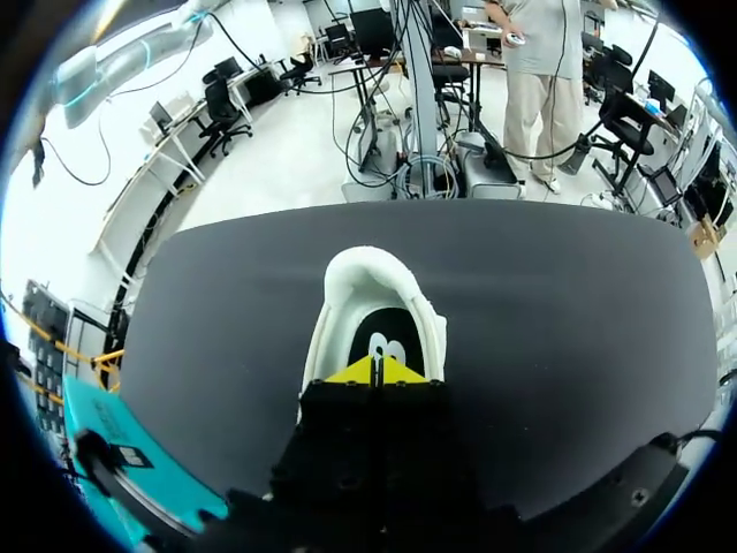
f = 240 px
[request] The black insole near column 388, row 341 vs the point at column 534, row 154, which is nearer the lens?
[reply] I'd say the black insole near column 388, row 341.
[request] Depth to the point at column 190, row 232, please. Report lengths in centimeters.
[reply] Roughly 38.0 centimeters from the viewpoint.
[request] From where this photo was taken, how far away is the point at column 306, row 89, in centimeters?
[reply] Close to 303.1 centimeters.
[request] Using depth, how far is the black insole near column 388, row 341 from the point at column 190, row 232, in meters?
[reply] About 0.460 meters apart.
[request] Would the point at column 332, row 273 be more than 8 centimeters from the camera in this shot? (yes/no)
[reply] Yes
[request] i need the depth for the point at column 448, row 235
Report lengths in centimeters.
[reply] That's 25.7 centimeters.
